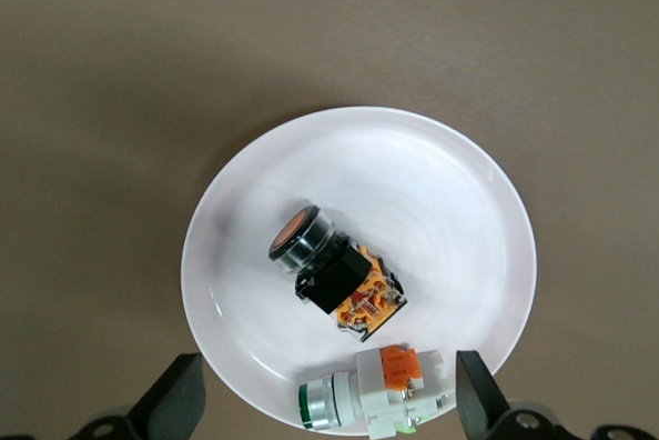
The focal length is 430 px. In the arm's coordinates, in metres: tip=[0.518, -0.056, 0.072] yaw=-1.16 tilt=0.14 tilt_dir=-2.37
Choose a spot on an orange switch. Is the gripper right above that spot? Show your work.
Orange switch: pixel (333, 267)
Spot straight below the gripper: (329, 303)
Gap right in the image ≈ 0.003 m
Gap up in the image ≈ 0.018 m
Image right, in the arm's axes = (cos(yaw), sin(yaw)) = (cos(-1.16), sin(-1.16)) = (0.399, -0.917)
Image up, in the arm's axes = (-sin(yaw), cos(yaw)) = (0.917, 0.399)
Move = gap right * image right + gap up * image up = 0.003 * (0.399, -0.917) + 0.018 * (0.917, 0.399) = (0.018, 0.004) m
Target = tip + move = (0.518, -0.056) + (0.018, 0.004) = (0.536, -0.052) m
Distance to move = sqrt(0.018^2 + 0.004^2) = 0.018 m
Lined up (within 0.02 m)? 0.018 < 0.02, so yes
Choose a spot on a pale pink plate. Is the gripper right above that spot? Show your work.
Pale pink plate: pixel (444, 212)
Spot straight below the gripper: (329, 303)
Gap right in the image ≈ 0.062 m
Gap up in the image ≈ 0.036 m
Image right, in the arm's axes = (cos(yaw), sin(yaw)) = (cos(-1.16), sin(-1.16)) = (0.399, -0.917)
Image up, in the arm's axes = (-sin(yaw), cos(yaw)) = (0.917, 0.399)
Move = gap right * image right + gap up * image up = 0.062 * (0.399, -0.917) + 0.036 * (0.917, 0.399) = (0.058, -0.042) m
Target = tip + move = (0.518, -0.056) + (0.058, -0.042) = (0.576, -0.098) m
Distance to move = sqrt(0.058^2 + (-0.042)^2) = 0.072 m
Lined up (within 0.02 m)? 0.072 >= 0.02, so no
